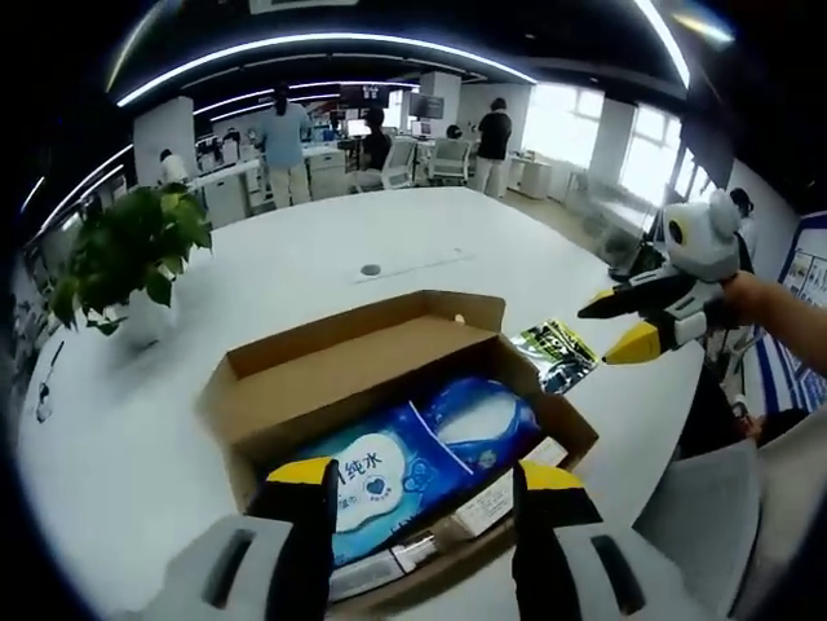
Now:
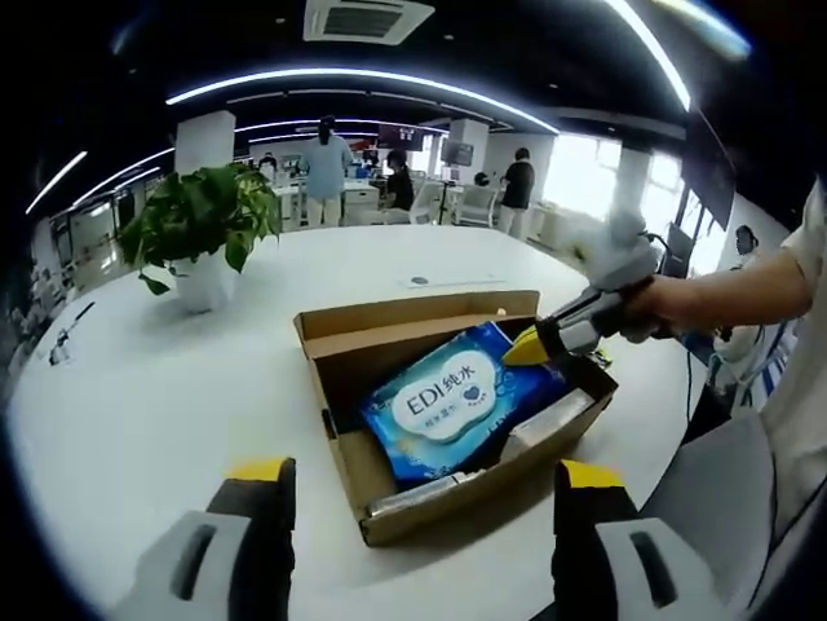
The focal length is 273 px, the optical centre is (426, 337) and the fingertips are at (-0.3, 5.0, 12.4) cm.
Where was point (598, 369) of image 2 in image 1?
[575, 416]
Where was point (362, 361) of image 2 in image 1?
[278, 434]
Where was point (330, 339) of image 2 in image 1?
[259, 379]
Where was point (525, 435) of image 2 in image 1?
[466, 521]
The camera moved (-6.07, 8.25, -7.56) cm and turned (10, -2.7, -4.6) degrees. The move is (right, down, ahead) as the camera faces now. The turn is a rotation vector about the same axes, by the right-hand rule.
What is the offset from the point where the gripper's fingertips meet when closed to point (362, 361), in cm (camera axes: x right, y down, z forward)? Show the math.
In image 1: (278, 434)
Lens distortion: too large to triangulate
Estimated depth ≈ 26.0 cm
Right of the camera ≈ -6.3 cm
Down from the camera ≈ 2.4 cm
From the fingertips = (right, down, depth) - fingertips = (-6.3, 2.4, 26.0) - (-0.3, 5.0, 12.4) = (-6.0, -2.6, 13.6) cm
Would the fingertips close on that exact spot? no
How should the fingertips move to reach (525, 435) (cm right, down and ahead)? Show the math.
In image 1: (466, 521)
Lens distortion: too large to triangulate
Estimated depth ≈ 21.8 cm
Right of the camera ≈ 8.7 cm
Down from the camera ≈ 8.6 cm
From the fingertips = (right, down, depth) - fingertips = (8.7, 8.6, 21.8) - (-0.3, 5.0, 12.4) = (9.0, 3.6, 9.4) cm
Would the fingertips close on that exact spot? no
